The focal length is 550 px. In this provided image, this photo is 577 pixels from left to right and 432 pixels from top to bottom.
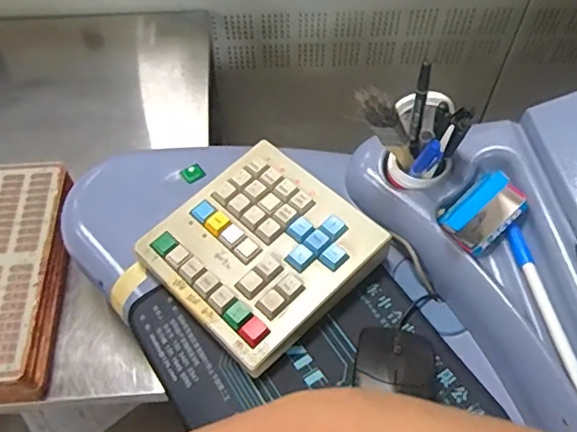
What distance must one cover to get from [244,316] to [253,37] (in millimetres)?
627

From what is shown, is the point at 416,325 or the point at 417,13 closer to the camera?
the point at 416,325

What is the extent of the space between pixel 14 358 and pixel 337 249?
31.3cm

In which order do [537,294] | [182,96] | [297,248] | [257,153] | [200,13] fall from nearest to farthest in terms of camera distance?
[537,294]
[297,248]
[257,153]
[182,96]
[200,13]

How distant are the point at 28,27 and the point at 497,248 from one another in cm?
79.1

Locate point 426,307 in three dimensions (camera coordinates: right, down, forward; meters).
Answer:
(0.114, 0.076, 0.450)

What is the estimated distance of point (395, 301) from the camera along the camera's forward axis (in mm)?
450

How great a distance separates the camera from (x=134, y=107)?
749 mm

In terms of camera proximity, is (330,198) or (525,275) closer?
(525,275)

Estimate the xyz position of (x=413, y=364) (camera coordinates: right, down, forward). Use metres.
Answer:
(0.092, 0.109, 0.398)

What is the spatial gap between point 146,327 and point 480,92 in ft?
2.66

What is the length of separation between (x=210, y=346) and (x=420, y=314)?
0.17 m

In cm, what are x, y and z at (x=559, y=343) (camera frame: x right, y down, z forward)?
(19.1, 9.0, 38.2)

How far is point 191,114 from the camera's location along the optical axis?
2.480 ft

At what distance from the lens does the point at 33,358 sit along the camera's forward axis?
1.670 ft

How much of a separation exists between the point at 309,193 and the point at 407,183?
0.276ft

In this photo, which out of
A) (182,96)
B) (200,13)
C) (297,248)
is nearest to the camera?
(297,248)

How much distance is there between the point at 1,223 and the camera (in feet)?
1.90

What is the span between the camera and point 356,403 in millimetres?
275

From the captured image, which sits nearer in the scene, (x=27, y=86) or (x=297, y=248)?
(x=297, y=248)

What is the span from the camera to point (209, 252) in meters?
0.45

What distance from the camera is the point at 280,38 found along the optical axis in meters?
0.93

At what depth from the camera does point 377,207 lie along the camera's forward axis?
501 millimetres
